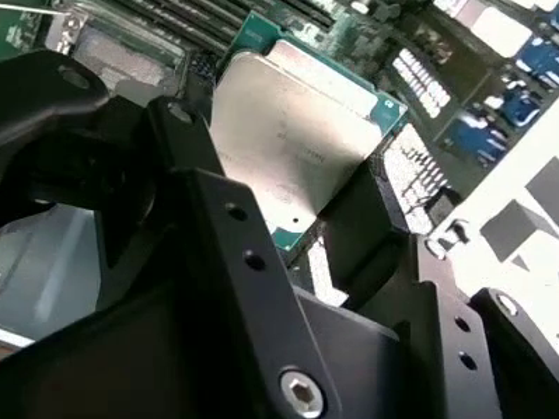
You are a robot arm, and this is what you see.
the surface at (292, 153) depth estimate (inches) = 5.8
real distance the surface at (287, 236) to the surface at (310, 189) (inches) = 0.7
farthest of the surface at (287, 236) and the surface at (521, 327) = surface at (287, 236)
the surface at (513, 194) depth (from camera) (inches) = 9.3
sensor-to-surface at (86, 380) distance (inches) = 2.5
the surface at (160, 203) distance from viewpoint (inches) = 3.8
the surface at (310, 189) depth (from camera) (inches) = 6.0
